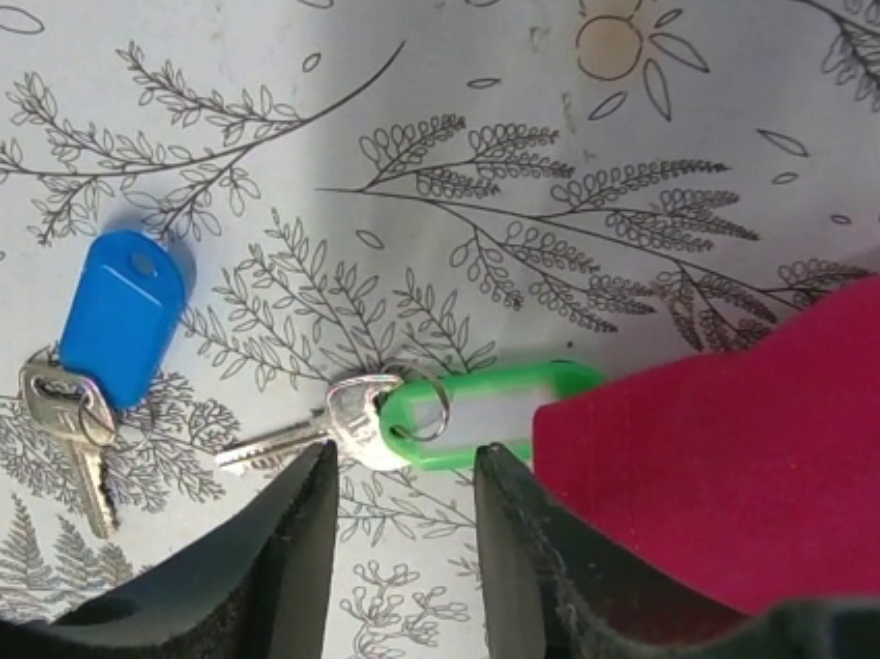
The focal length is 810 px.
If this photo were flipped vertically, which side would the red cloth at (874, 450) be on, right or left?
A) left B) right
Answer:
B
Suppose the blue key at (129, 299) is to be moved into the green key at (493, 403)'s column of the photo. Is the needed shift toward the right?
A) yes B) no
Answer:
A
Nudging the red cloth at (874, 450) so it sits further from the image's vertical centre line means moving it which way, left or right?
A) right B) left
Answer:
A
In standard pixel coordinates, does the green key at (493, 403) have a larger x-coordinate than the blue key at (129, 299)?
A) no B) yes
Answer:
B
